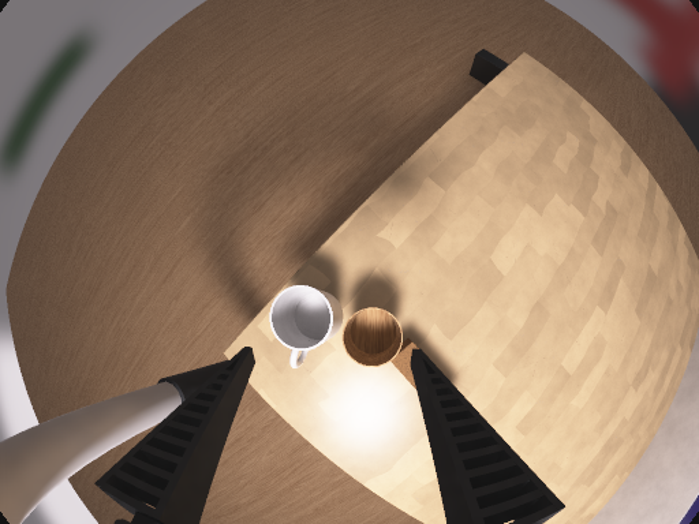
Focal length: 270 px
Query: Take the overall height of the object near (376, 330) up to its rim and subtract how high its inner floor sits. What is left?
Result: Approx. 9.2 cm
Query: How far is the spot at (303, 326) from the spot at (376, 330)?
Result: Approx. 12.0 cm
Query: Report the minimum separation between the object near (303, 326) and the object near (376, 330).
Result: Approx. 1.4 cm
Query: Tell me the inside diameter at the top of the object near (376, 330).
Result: Approx. 7.4 cm
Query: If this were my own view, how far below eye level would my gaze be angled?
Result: Approx. 79 deg
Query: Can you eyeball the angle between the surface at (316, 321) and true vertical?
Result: Approx. 90 deg
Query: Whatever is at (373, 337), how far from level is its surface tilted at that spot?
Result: Approx. 0 deg
